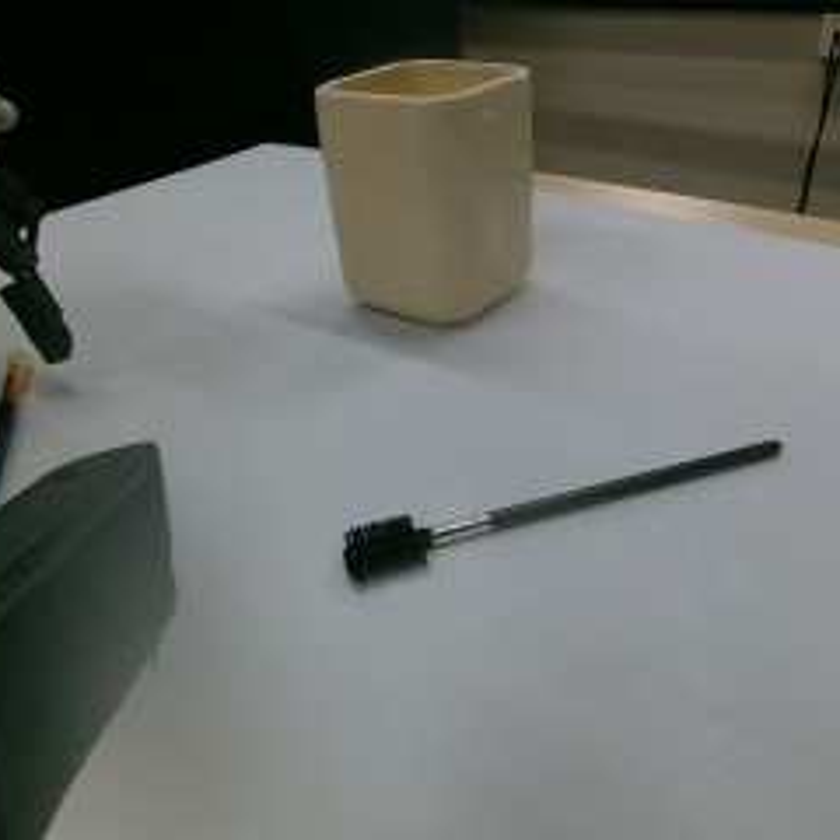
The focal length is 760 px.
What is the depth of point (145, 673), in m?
0.215
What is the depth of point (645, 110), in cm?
150.9
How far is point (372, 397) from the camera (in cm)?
33.1
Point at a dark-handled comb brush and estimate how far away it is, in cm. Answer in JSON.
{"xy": [390, 547], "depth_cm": 24.6}
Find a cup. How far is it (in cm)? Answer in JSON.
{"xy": [425, 120], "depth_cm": 31.9}
